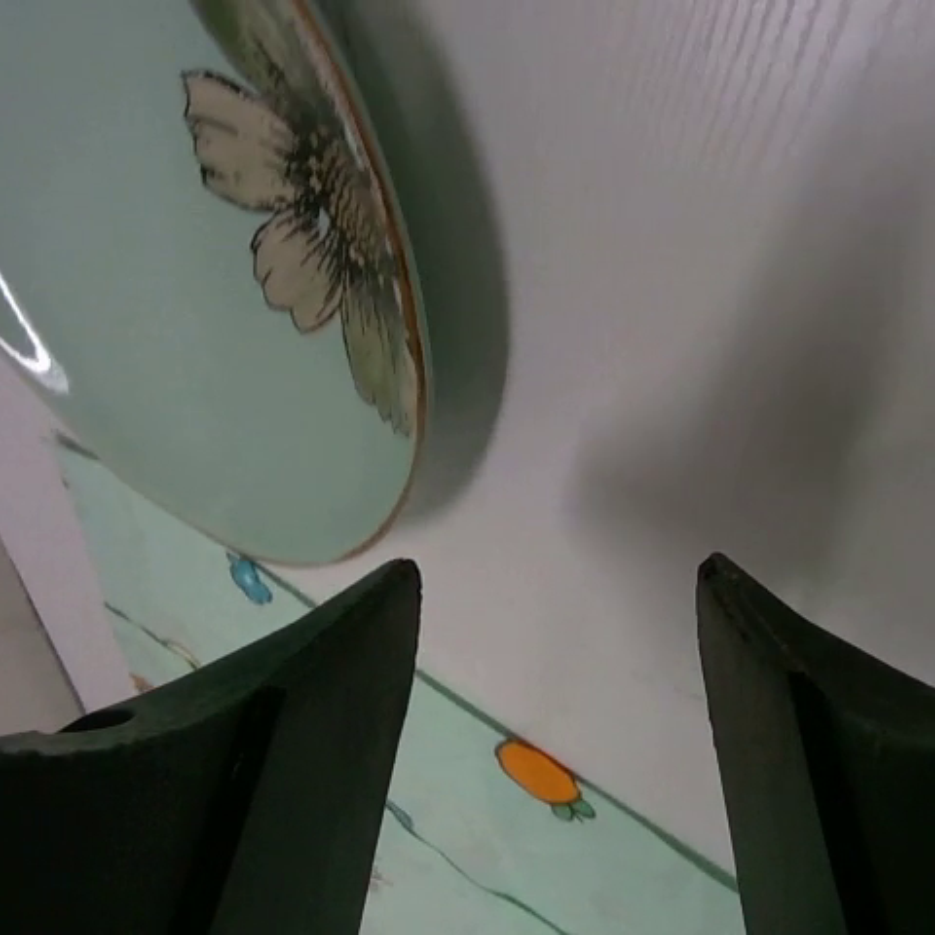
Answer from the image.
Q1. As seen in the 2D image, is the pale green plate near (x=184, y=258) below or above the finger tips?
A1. The pale green plate near (x=184, y=258) appears above the finger tips in the 2D image.

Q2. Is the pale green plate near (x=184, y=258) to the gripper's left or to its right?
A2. For the pale green plate near (x=184, y=258), it's left.

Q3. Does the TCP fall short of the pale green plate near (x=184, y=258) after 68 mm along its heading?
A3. yep

